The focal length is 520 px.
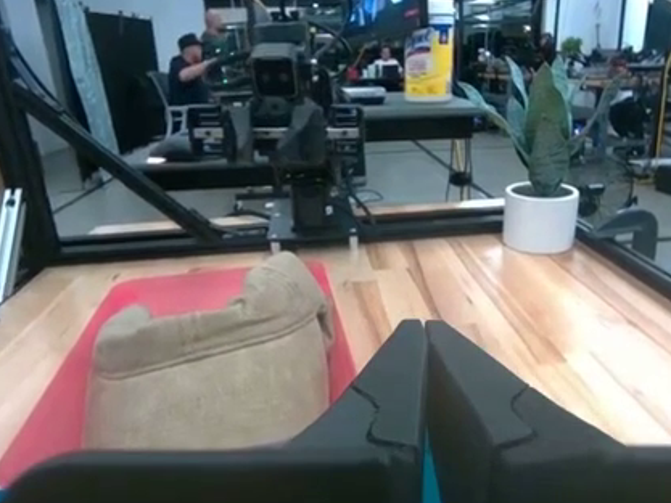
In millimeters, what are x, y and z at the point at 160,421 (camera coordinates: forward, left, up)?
(326, 106, -104)

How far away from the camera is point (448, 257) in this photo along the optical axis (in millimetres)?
675

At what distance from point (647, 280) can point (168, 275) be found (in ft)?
1.883

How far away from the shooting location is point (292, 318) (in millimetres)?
389

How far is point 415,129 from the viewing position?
1.094 m

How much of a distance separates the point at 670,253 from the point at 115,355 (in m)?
3.316

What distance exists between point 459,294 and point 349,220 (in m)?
0.238

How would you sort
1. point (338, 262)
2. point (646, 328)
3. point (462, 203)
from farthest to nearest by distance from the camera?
point (462, 203)
point (338, 262)
point (646, 328)

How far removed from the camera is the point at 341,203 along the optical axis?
809 mm

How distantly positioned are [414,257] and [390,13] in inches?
25.67

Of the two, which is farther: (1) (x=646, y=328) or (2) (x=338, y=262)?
(2) (x=338, y=262)

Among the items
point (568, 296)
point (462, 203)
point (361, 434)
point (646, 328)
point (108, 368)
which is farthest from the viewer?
point (462, 203)

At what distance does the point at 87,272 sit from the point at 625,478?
0.758m

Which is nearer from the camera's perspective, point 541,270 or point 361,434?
point 361,434

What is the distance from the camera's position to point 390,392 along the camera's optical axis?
0.071 meters

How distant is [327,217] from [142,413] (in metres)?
0.482

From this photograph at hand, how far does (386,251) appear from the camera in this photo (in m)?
0.714

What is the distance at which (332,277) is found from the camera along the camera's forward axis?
0.642 meters

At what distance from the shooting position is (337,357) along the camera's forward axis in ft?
1.548

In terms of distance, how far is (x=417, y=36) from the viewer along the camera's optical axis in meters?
1.120

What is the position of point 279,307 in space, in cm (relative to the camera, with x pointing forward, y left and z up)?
(38.7, 4.0, -4.1)

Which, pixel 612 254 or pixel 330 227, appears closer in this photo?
pixel 612 254

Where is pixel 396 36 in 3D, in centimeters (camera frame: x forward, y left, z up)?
(107.9, -12.9, 44.8)
